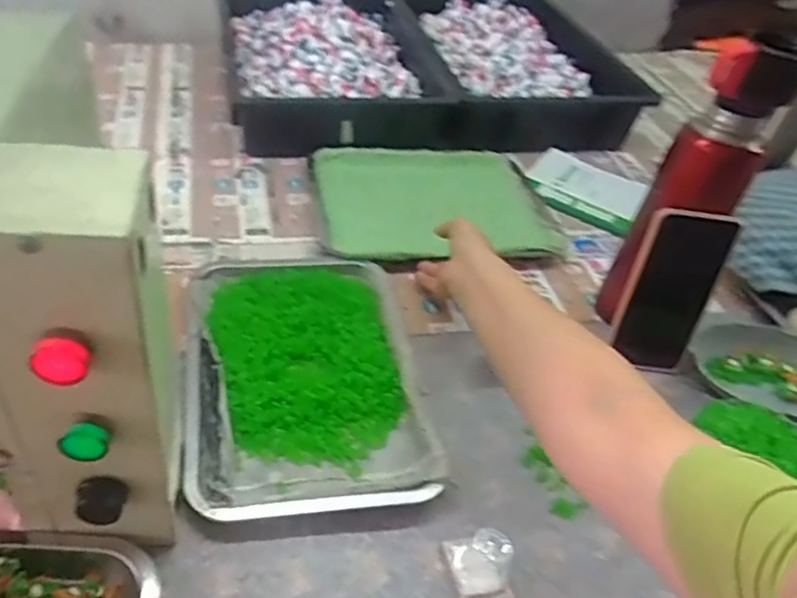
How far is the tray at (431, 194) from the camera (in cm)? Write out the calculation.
Edge pixels: (318, 209), (548, 209)
Physical size ≈ 29.1 cm
Size in the image = 548 - 318 = 230 px
Focal length ≈ 630 px
Distance = focal length × physical size / size in the image = 630 × 29.1 / 230 = 79.7 cm
